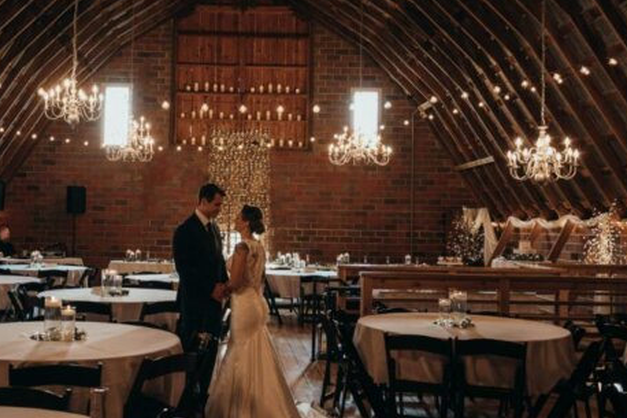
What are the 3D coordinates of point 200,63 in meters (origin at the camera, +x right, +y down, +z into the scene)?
(-2.31, -2.97, 16.42)

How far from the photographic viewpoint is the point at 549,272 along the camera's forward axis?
955cm

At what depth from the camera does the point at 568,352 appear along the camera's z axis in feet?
18.5

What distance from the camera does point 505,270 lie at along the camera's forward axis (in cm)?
1004

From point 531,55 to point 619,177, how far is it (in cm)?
199

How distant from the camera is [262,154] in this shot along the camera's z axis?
16.3 meters

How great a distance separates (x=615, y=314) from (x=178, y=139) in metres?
10.5

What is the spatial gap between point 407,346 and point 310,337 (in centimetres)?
563

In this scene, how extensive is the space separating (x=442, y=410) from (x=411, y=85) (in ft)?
38.5

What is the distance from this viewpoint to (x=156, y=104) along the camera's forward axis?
16.3 metres

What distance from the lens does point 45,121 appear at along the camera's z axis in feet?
51.5

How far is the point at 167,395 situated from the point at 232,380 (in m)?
0.86

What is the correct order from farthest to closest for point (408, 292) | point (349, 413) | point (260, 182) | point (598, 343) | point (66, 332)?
1. point (260, 182)
2. point (408, 292)
3. point (349, 413)
4. point (598, 343)
5. point (66, 332)

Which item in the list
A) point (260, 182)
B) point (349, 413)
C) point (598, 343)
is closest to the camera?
point (598, 343)

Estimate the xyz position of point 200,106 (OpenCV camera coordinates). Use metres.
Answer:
(-2.29, -2.08, 16.27)

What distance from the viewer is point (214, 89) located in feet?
53.6

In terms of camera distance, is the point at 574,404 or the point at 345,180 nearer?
the point at 574,404

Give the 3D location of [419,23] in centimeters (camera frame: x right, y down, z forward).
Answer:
(168, -296, 1320)

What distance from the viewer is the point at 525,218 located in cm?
1478

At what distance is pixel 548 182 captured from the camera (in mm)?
13115

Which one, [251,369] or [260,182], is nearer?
[251,369]

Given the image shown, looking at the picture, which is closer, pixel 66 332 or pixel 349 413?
pixel 66 332

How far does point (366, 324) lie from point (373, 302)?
6.65 ft
